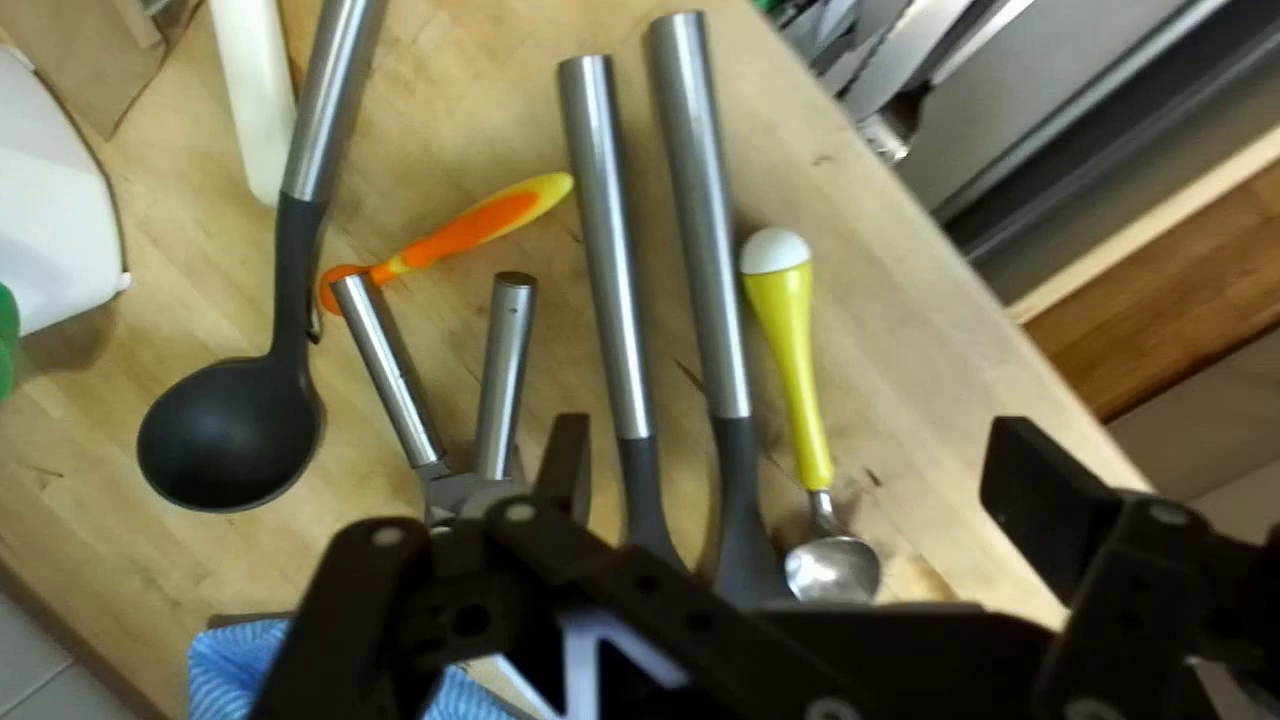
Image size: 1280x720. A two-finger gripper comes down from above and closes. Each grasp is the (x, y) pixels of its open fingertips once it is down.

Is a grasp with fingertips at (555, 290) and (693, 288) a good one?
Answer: No

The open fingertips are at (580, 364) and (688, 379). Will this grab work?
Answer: Yes

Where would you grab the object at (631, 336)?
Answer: [[583, 323], [672, 322]]

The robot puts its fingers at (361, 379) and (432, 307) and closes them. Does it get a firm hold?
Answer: Yes

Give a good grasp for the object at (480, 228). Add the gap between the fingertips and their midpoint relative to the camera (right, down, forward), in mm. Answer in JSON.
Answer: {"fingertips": [[480, 327], [558, 422]], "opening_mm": 59, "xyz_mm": [-60, 6, 353]}

